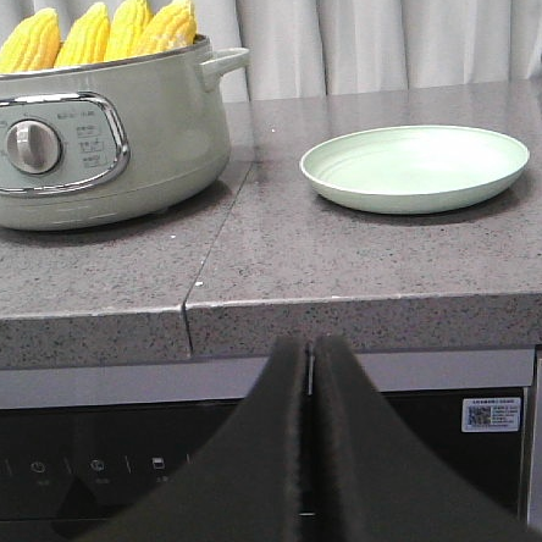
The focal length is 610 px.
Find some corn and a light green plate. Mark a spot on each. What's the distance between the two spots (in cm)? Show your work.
Corn: at (94, 36), depth ≈ 60.0 cm
Light green plate: at (413, 167), depth ≈ 56.8 cm
Gap in the image plane ≈ 33.6 cm
Depth gap = 60.0 − 56.8 = 3.2 cm
Total distance = √(gap in the image plane² + depth gap²) = √(33.6² + 3.2²) = 33.8 cm
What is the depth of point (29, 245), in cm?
49.7
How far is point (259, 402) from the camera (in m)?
0.09
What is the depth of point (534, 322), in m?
0.38
